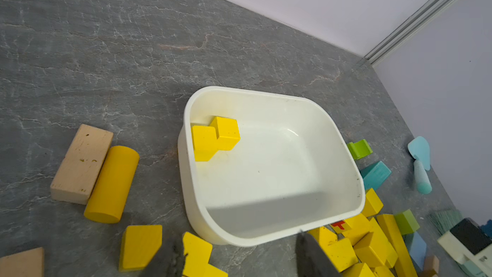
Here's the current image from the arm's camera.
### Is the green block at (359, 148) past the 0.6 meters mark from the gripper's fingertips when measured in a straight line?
no

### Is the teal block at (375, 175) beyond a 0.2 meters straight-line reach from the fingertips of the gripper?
yes

